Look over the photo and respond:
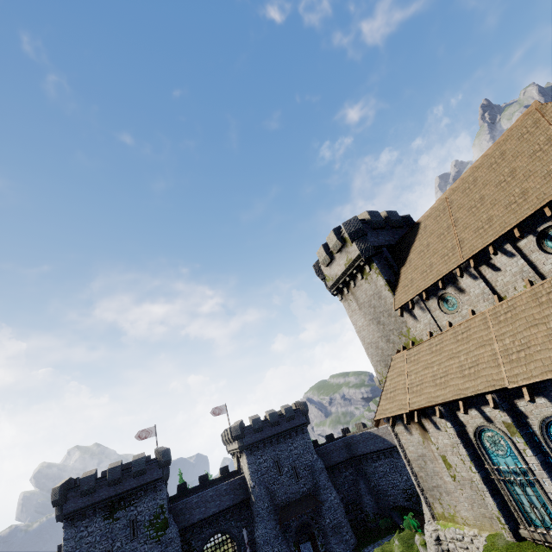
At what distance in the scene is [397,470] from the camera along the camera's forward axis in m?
37.7

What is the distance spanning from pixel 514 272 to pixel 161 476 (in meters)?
39.7

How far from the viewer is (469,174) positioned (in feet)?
57.5

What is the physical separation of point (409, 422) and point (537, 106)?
60.1 feet

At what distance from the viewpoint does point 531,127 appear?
14.1 meters

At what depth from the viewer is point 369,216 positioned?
23547mm

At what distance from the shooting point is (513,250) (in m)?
13.4

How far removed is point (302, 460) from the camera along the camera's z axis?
126 feet

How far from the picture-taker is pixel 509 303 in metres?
12.5

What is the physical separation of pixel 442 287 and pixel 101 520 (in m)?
40.7

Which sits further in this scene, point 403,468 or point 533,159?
point 403,468

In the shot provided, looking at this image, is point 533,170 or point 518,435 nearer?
point 518,435

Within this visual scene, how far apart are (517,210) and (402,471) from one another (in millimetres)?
38558

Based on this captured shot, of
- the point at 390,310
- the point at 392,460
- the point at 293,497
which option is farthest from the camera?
the point at 392,460

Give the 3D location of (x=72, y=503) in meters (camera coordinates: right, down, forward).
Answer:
(-21.73, 24.21, 29.41)

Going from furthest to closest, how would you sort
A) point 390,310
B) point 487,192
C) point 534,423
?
point 390,310
point 487,192
point 534,423

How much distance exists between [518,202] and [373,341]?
45.4 ft

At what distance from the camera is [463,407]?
13.0 meters

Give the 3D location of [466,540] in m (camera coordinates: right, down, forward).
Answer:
(9.46, 13.15, 13.73)

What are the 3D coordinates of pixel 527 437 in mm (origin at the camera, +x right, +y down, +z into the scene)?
(10127, 6514, 11117)

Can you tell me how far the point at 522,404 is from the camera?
11312mm

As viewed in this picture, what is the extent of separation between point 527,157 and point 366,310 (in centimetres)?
1399

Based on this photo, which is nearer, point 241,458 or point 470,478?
point 470,478
